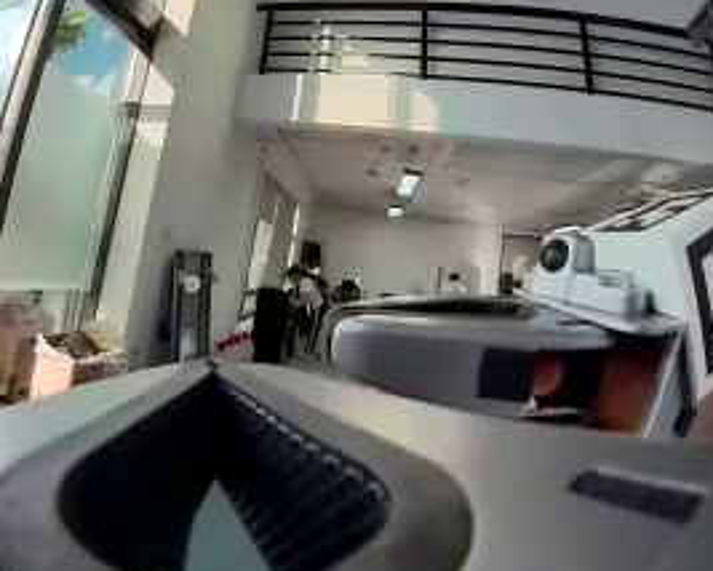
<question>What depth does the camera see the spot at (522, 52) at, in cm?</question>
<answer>Roughly 300.9 centimetres.</answer>
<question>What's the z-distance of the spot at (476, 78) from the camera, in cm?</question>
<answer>Roughly 303.7 centimetres.</answer>
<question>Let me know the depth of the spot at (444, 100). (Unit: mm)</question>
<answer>Roughly 2993 millimetres.</answer>
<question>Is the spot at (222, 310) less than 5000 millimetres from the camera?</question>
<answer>Yes.</answer>
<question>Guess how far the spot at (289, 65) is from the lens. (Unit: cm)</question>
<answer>Roughly 305.4 centimetres.</answer>
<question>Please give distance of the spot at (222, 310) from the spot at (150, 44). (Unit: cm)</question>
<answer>Roughly 240.4 centimetres.</answer>
